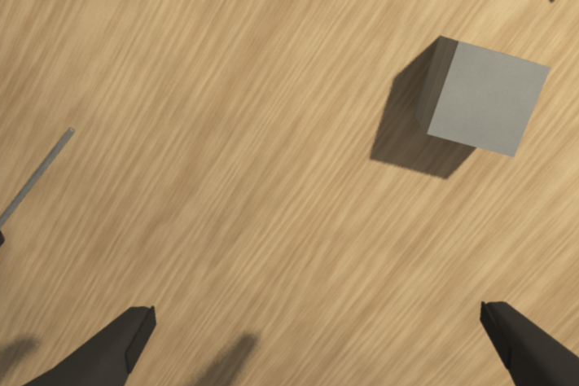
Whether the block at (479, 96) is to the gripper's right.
yep
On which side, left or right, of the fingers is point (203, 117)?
Confirmed: left.
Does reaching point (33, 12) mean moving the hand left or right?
From what I can see, left.
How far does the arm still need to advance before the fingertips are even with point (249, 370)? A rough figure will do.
Something like 132 mm.
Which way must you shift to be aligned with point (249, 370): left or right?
Should be left.
